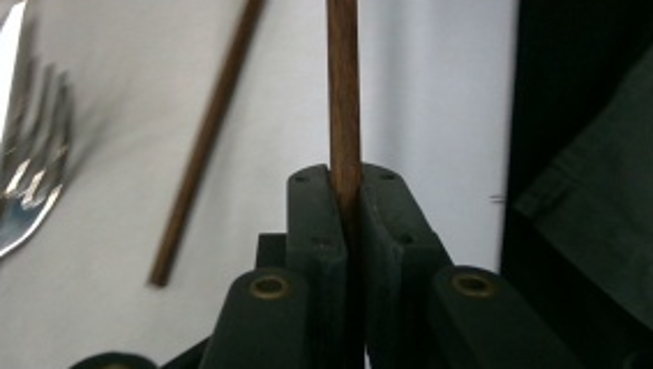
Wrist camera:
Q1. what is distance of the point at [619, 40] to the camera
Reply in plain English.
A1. In this image, the depth of the point at [619, 40] is roughly 230 mm.

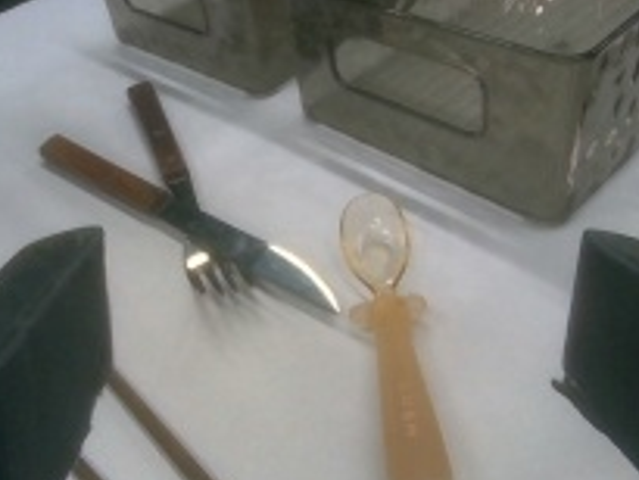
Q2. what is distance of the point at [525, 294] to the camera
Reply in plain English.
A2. In this image, the depth of the point at [525, 294] is roughly 253 mm.

